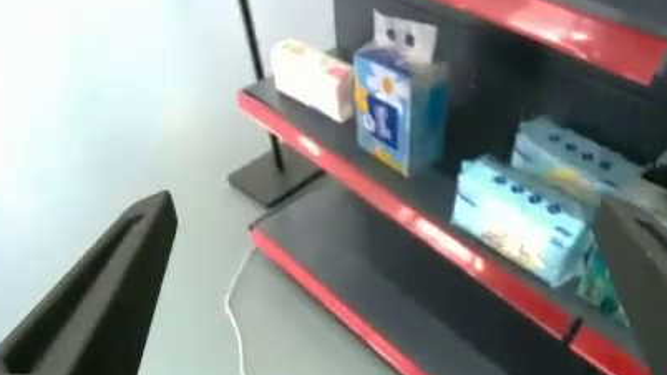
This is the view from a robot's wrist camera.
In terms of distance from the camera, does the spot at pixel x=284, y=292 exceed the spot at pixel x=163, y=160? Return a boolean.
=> False
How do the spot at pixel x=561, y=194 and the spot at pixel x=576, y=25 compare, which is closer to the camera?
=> The spot at pixel x=576, y=25.
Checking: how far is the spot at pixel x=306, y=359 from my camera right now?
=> 1.39 metres.
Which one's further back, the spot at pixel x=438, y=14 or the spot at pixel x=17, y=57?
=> The spot at pixel x=17, y=57.
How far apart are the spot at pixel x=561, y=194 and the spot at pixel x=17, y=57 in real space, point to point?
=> 2.90 metres.
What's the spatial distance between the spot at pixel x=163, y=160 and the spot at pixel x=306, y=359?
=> 1.15 metres.
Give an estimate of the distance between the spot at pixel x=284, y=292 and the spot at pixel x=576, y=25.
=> 1.20 metres.
